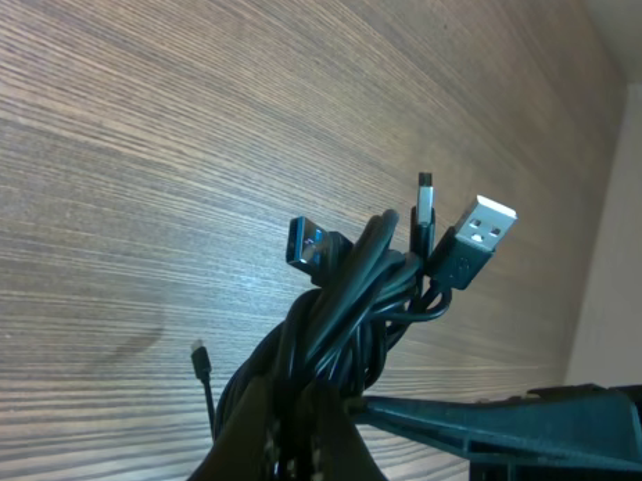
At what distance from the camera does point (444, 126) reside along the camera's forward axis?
1.443 ft

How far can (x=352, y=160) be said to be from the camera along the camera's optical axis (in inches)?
14.06

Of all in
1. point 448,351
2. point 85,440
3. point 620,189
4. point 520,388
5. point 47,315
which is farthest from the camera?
point 620,189

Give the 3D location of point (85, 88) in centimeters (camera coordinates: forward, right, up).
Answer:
(21.7, -11.8, 7.6)

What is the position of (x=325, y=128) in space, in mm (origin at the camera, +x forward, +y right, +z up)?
(332, 3, 83)

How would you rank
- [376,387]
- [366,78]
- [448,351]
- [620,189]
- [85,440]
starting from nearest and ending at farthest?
1. [85,440]
2. [366,78]
3. [376,387]
4. [448,351]
5. [620,189]

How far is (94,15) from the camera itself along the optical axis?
216mm

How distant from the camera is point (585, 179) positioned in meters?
0.733

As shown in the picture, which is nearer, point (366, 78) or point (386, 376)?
point (366, 78)

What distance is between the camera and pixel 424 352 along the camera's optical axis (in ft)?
1.557

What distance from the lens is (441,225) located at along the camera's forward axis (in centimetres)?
46.1

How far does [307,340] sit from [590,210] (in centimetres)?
80.6

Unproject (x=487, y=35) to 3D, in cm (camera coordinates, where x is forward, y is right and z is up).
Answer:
(46.9, 17.0, 21.0)

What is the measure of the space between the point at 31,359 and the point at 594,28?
79.2cm

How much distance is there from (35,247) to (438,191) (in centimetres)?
35.2

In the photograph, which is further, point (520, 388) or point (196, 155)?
point (520, 388)

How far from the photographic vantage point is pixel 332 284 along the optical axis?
116mm

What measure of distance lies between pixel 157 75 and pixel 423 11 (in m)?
0.257

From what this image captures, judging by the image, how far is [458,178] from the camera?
469mm

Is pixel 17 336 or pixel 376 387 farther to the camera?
pixel 376 387

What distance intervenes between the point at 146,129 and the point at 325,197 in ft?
0.473

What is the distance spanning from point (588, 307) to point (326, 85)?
72.3cm

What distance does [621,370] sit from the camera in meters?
0.778
